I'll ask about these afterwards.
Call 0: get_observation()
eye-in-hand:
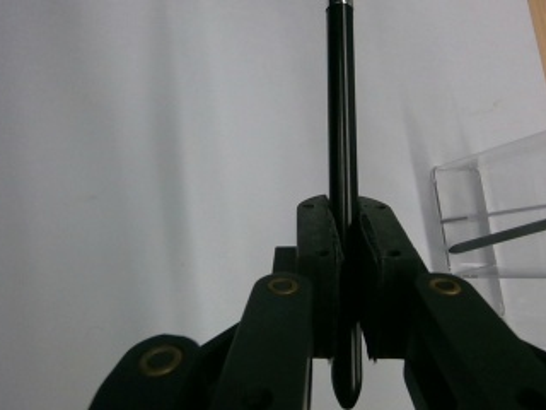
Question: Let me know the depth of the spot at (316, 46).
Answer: approx. 25.0 cm

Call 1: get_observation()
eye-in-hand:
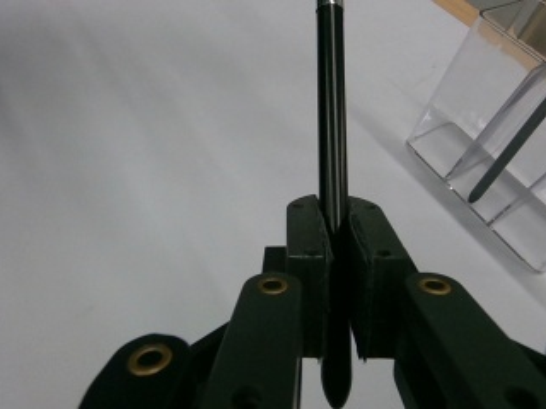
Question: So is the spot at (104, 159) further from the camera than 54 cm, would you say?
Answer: no

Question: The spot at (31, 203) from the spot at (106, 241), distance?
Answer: approx. 4.8 cm

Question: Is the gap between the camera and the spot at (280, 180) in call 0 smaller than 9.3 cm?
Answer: no

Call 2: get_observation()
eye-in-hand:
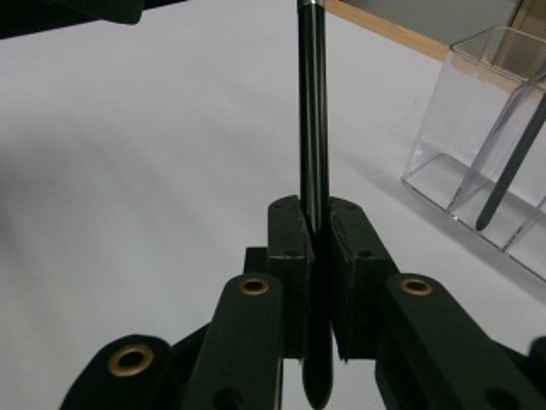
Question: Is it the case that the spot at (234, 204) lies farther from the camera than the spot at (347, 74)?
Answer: no

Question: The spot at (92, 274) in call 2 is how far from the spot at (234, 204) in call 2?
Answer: approx. 9.6 cm

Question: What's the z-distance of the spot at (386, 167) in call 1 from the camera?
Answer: approx. 25.6 cm

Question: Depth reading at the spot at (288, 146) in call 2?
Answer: approx. 30.1 cm

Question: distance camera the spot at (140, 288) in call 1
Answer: approx. 19.0 cm

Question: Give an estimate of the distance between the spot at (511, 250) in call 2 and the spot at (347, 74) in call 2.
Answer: approx. 24.1 cm

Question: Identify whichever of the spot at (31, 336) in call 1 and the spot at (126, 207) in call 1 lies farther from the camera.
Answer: the spot at (126, 207) in call 1

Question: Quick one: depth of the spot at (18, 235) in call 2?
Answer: approx. 23.1 cm

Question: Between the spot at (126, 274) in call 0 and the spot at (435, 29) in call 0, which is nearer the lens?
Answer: the spot at (126, 274) in call 0

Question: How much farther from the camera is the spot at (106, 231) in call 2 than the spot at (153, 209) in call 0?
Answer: 4.3 cm

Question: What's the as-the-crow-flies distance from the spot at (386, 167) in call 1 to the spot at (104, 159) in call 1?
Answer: approx. 18.3 cm

